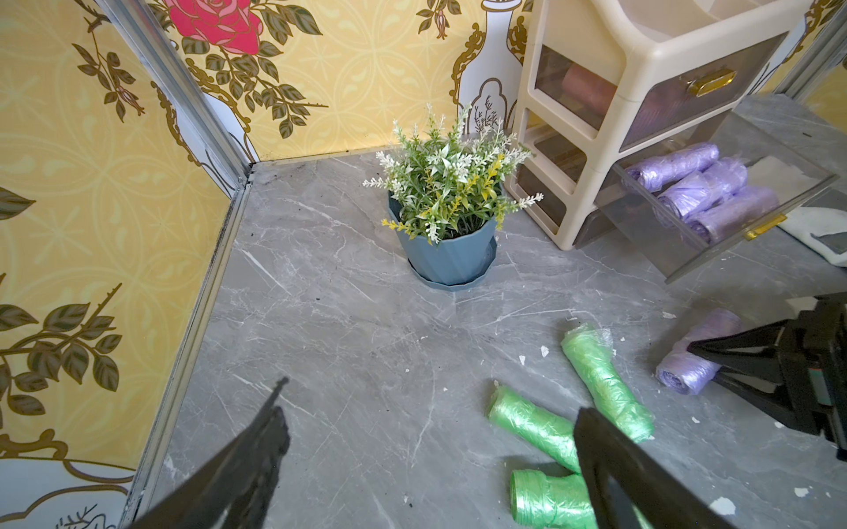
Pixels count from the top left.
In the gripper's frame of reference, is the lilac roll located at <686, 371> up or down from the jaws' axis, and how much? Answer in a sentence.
The up/down offset of the lilac roll located at <686, 371> from the tool axis, in the tool frame, is 0.142 m down.
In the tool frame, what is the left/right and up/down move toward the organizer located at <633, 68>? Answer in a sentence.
Move the gripper 0.174 m right and 0.107 m up.
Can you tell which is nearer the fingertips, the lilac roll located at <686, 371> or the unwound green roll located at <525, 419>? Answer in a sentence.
The unwound green roll sits closer.
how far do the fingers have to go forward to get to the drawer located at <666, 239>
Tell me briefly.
Roughly 0.205 m ahead of the tips.
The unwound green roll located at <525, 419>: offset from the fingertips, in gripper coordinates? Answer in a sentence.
Using the gripper's own axes, the move from the fingertips to the unwound green roll located at <525, 419> is 0.098 m right, 0.180 m down and 0.130 m forward.
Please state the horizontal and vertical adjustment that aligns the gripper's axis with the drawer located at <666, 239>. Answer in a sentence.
Aligning the claw with the drawer located at <666, 239> in the end effector's frame takes 0.238 m right and 0.030 m down.
